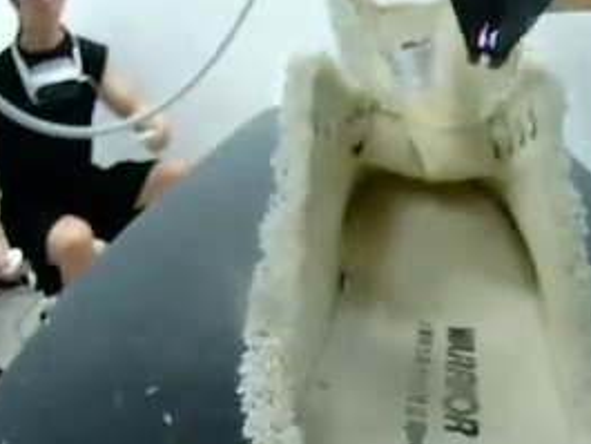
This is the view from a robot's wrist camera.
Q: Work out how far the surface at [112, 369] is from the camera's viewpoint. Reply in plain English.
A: Roughly 18.3 centimeters.
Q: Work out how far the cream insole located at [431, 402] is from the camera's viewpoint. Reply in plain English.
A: Roughly 10.3 centimeters.
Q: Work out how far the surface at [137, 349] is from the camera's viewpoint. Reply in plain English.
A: Roughly 19.4 centimeters.
